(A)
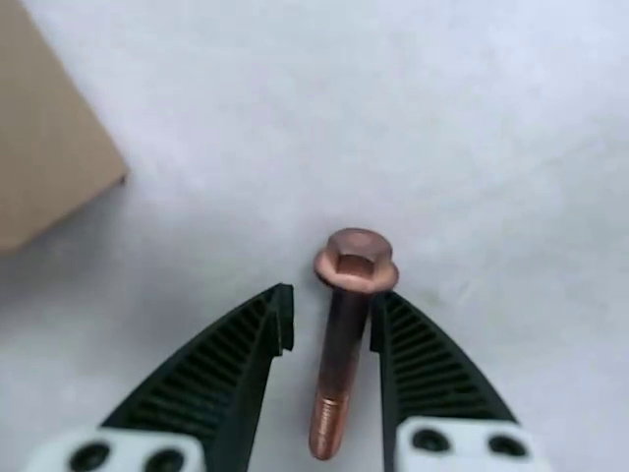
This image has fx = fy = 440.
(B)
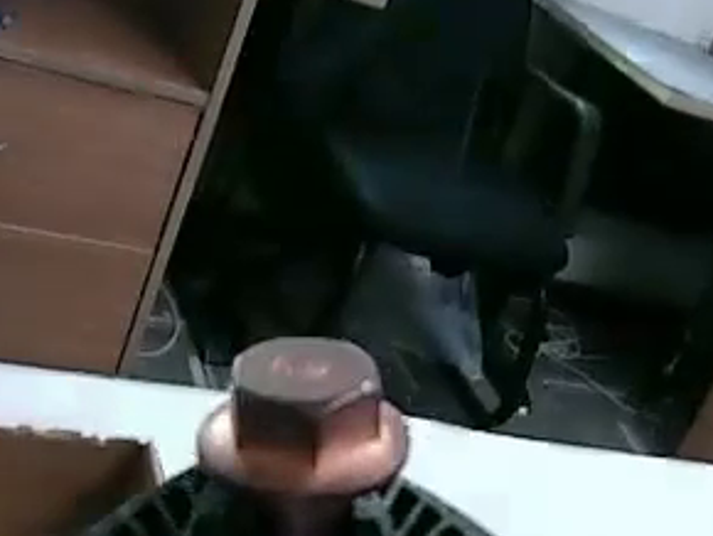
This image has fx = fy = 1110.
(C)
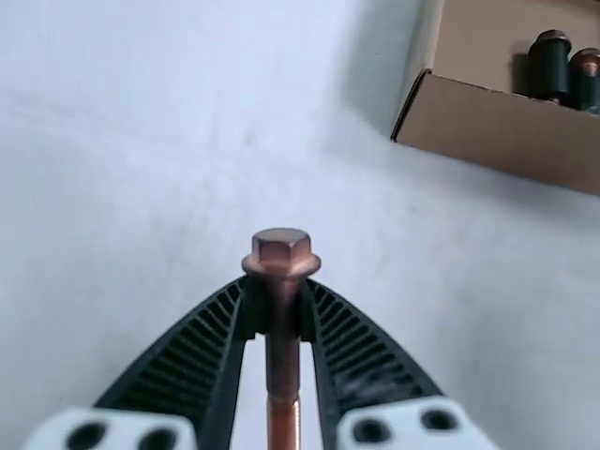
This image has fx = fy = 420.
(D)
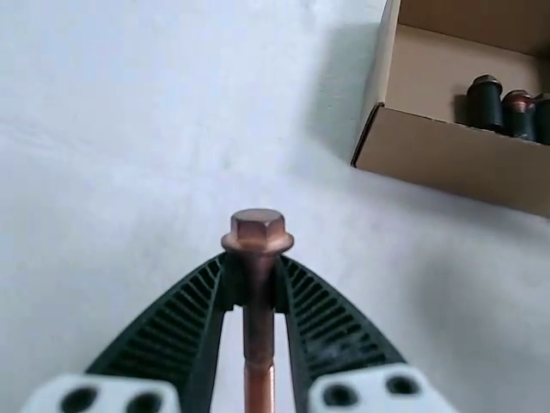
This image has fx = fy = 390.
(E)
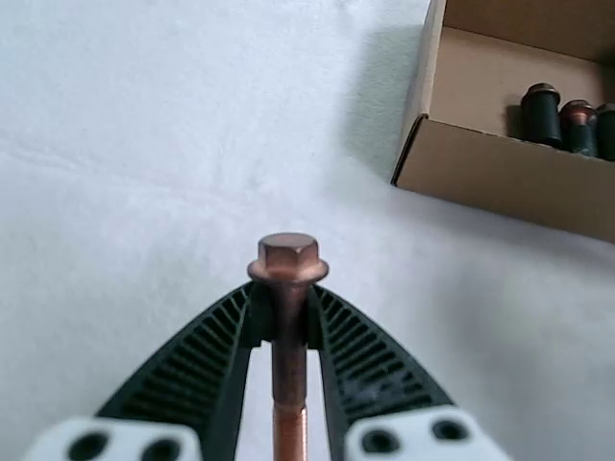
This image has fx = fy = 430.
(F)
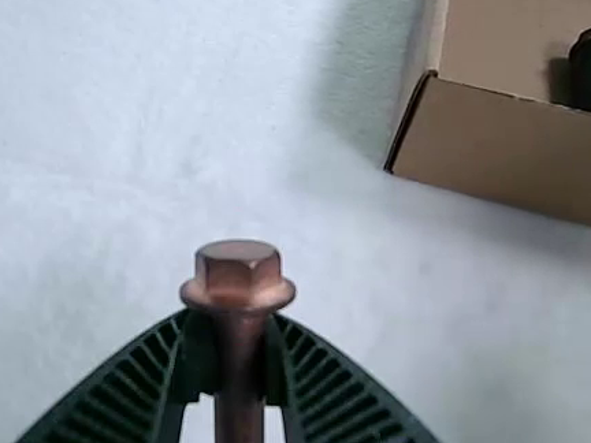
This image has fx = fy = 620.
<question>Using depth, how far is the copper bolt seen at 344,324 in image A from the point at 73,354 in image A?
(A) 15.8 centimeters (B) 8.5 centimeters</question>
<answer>(B) 8.5 centimeters</answer>
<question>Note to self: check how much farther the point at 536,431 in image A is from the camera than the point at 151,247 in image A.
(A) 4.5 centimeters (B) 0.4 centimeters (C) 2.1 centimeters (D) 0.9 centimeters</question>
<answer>(C) 2.1 centimeters</answer>
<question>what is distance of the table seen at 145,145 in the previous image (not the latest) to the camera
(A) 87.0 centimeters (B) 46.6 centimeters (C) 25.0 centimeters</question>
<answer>(C) 25.0 centimeters</answer>
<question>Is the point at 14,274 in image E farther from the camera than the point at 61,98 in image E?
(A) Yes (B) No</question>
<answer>(B) No</answer>
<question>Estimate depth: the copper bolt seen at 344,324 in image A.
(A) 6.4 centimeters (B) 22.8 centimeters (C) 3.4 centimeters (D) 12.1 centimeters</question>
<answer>(D) 12.1 centimeters</answer>
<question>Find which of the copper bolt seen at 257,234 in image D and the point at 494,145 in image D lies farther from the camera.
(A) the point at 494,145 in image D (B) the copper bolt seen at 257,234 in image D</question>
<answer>(A) the point at 494,145 in image D</answer>
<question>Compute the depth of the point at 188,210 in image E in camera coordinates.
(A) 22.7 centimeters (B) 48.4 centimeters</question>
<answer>(A) 22.7 centimeters</answer>
